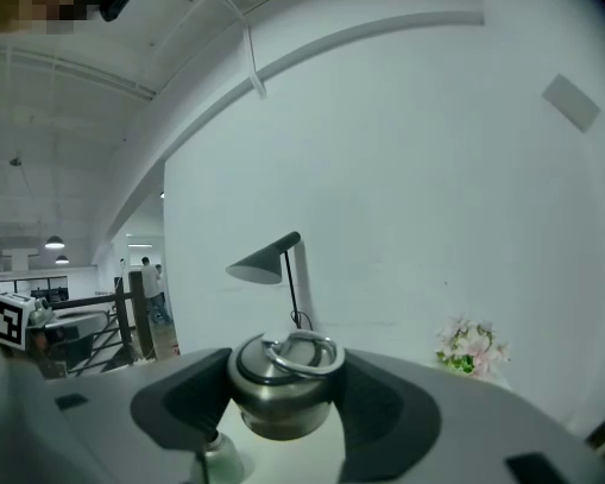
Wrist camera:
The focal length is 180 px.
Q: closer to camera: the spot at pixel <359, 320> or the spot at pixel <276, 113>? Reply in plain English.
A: Out of the spot at pixel <359, 320> and the spot at pixel <276, 113>, closest to the camera is the spot at pixel <359, 320>.
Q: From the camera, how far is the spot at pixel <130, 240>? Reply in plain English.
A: The spot at pixel <130, 240> has a depth from the camera of 355.2 centimeters.
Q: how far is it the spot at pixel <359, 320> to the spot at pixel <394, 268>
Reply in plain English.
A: Between the spot at pixel <359, 320> and the spot at pixel <394, 268>, the distance is 21.0 centimeters.
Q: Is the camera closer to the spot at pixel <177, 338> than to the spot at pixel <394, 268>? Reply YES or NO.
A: NO
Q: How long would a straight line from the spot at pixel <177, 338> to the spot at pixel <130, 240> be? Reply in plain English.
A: The vector from the spot at pixel <177, 338> to the spot at pixel <130, 240> has a length of 453.1 centimeters.
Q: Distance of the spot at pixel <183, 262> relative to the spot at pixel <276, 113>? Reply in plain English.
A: The direct distance between the spot at pixel <276, 113> and the spot at pixel <183, 262> works out to 104.0 centimeters.
